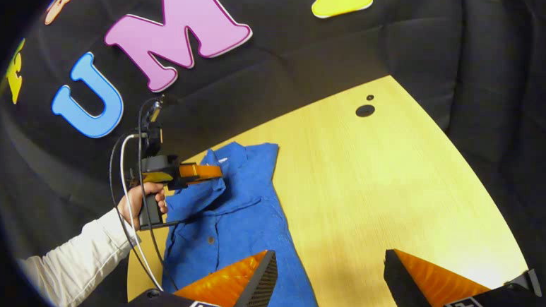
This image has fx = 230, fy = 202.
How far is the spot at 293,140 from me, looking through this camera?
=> 64.8cm.
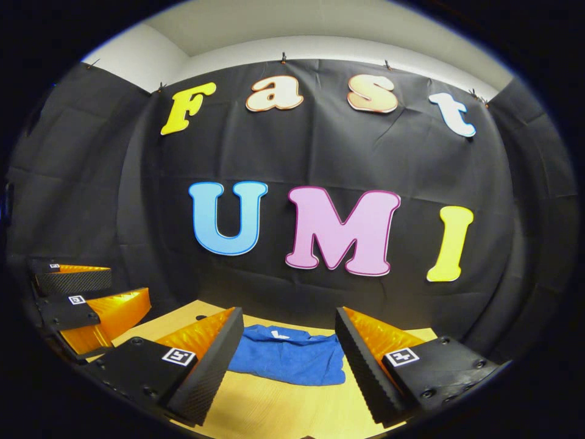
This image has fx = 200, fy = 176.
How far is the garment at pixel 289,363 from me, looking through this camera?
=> 43.9cm.
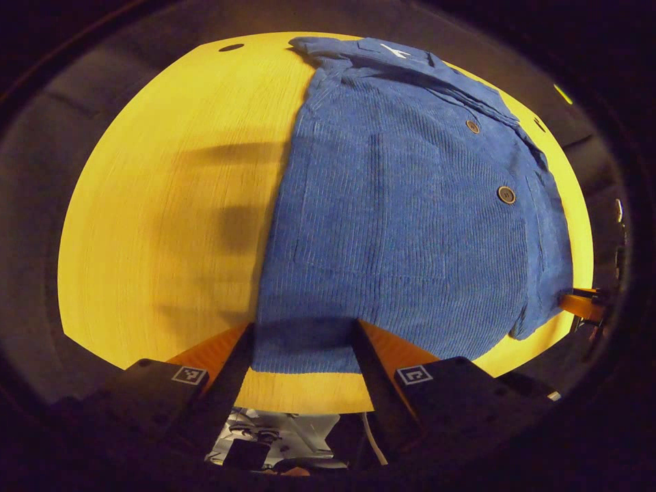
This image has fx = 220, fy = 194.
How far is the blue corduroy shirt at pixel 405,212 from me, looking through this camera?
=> 15.9cm.
